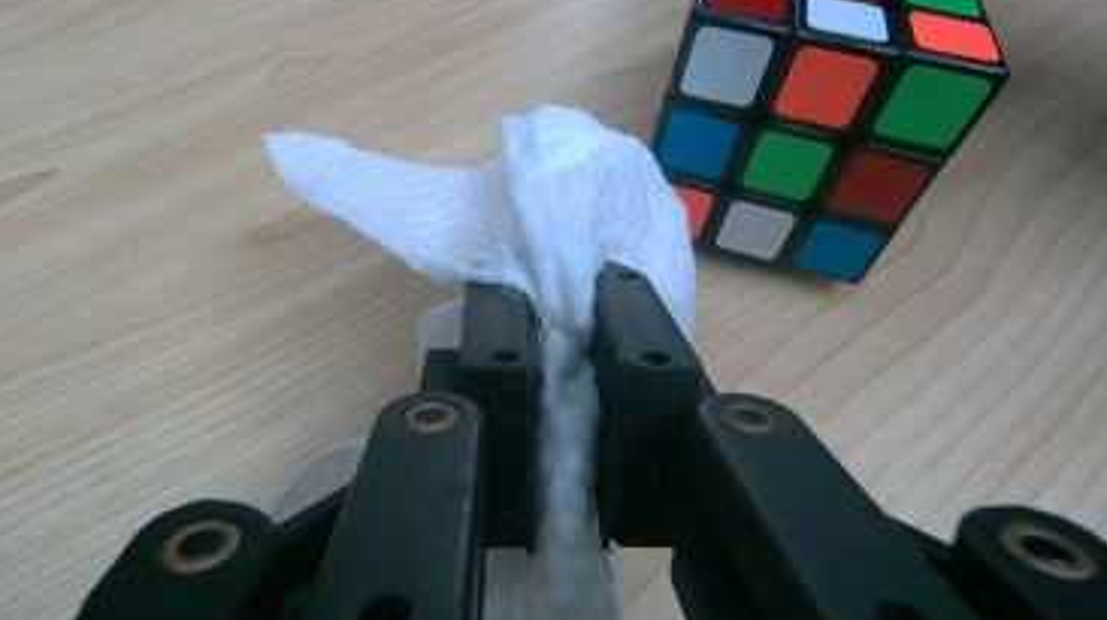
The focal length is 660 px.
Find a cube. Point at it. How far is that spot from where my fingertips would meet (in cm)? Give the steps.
Where the fingertips would meet: at (546, 337), depth ≈ 11.4 cm
Cube: at (839, 71), depth ≈ 12.3 cm
Ahead = object depth − fingertip depth = 12.3 − 11.4 = 0.9 cm
Right of the fingertips ≈ 5.6 cm
Down from the fingertips ≈ -5.0 cm
Total distance = √(ahead² + right² + down²) = √(0.9² + 5.6² + (-5.0)²) = 7.6 cm
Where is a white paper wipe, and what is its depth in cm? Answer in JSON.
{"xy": [518, 222], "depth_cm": 10.8}
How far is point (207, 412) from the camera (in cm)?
14.0
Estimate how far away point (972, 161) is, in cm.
18.9
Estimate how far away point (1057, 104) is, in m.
0.20
